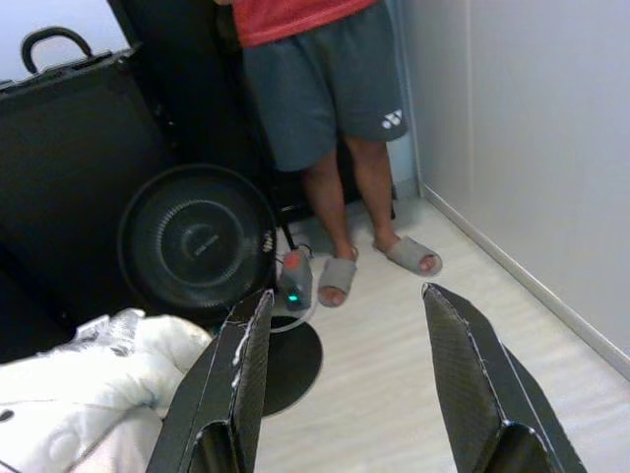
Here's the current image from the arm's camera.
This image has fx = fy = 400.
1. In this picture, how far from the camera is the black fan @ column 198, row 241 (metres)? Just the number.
0.853
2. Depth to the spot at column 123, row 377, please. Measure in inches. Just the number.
22.3
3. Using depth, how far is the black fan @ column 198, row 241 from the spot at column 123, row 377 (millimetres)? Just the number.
344
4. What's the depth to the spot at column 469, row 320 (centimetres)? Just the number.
8.8
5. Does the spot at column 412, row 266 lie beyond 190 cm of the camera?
no
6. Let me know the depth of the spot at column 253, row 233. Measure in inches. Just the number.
36.1
